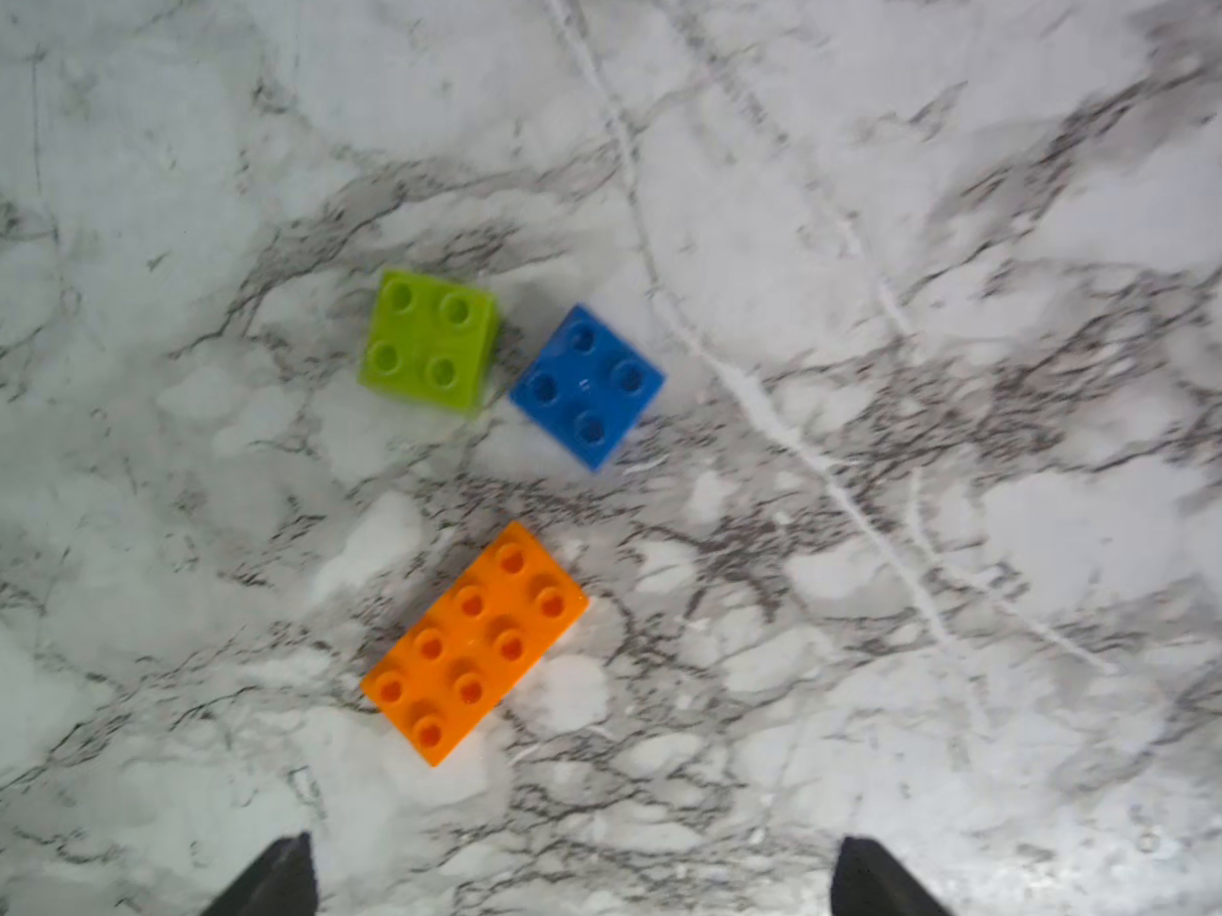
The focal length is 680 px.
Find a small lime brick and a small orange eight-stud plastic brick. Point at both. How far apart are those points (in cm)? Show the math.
Small lime brick: pixel (430, 341), depth ≈ 18.4 cm
Small orange eight-stud plastic brick: pixel (511, 605), depth ≈ 19.0 cm
Difference across the image ≈ 7.2 cm
Depth difference = 19.0 − 18.4 = 0.6 cm
Straight-line distance = √(difference across the image² + depth difference²) = √(7.2² + 0.6²) = 7.2 cm
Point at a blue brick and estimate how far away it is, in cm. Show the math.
Position in the image: (584, 391)
Edge pixels: (542, 349), (631, 425)
Size in the image = √((631 − 542)² + (425 − 349)²) = 117 px
True size ≈ 3.1 cm
Distance = focal length × true size ÷ size in the image = 680 × 3.1 ÷ 117 = 18.0 cm
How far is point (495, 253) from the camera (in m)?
0.202
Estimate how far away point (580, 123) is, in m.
0.202
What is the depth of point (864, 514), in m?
0.198
